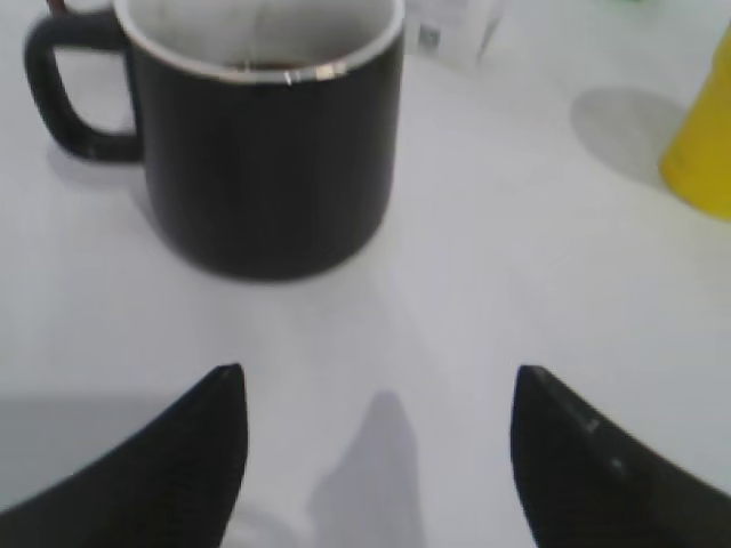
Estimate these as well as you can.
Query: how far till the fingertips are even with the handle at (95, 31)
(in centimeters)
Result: 7.3 centimeters.
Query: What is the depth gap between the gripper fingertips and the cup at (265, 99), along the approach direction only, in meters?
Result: 0.046 meters.
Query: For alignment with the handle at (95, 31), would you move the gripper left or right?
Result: Left.
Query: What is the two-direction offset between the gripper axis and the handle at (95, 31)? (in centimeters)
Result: 8.1 centimeters to the left and 7.4 centimeters up.
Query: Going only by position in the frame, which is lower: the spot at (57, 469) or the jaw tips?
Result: The spot at (57, 469).
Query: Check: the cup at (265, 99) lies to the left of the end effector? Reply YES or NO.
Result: YES.
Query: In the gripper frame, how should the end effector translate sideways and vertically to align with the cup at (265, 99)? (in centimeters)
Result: 2.8 centimeters to the left and 5.8 centimeters up.
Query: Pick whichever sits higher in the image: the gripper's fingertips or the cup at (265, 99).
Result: The cup at (265, 99).
